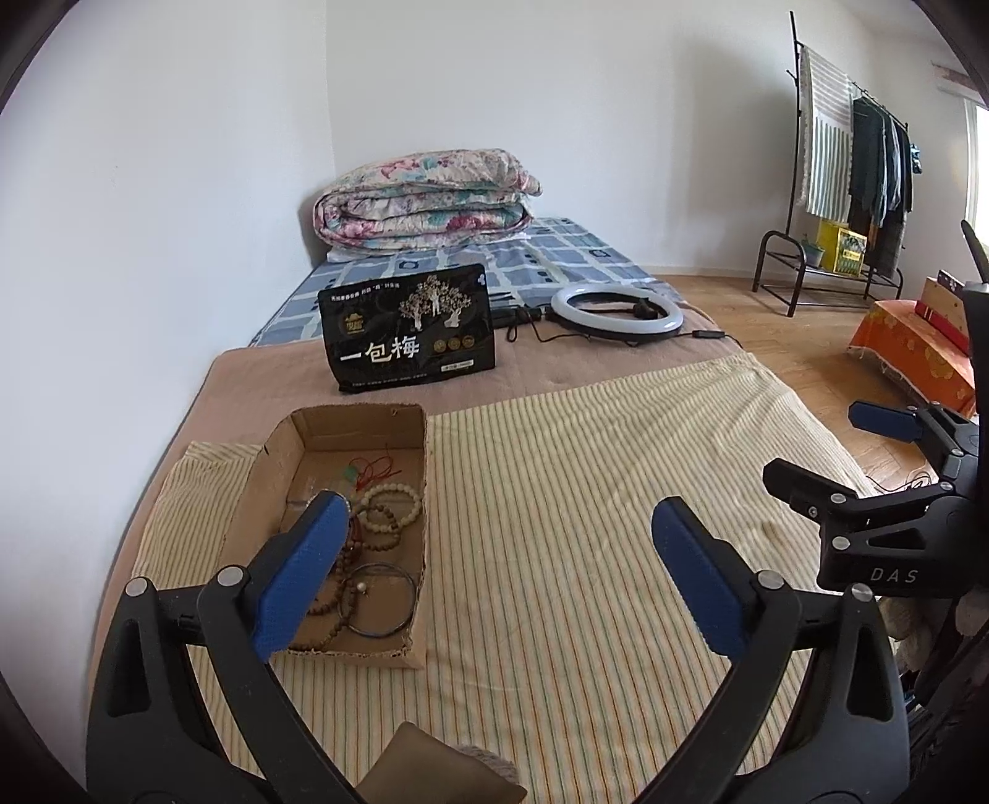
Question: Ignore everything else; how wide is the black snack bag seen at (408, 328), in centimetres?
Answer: 15.1 cm.

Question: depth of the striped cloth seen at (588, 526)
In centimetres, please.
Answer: 32.9 cm.

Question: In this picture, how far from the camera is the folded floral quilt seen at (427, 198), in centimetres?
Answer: 109.1 cm.

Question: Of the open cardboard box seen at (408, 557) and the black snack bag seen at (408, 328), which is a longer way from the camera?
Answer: The black snack bag.

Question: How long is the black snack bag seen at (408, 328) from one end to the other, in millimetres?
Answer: 234 mm.

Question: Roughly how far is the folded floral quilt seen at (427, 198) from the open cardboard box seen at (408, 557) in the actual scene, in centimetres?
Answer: 109.8 cm.

